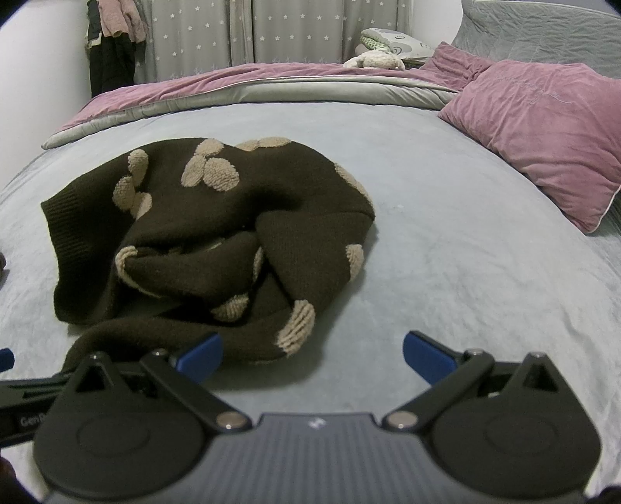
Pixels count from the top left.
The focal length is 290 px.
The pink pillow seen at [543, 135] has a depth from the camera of 430 mm.
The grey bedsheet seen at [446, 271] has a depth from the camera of 305 mm.
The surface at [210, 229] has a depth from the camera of 260 mm.
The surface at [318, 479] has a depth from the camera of 41 mm.
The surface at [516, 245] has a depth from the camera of 344 mm.
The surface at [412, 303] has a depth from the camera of 273 mm.
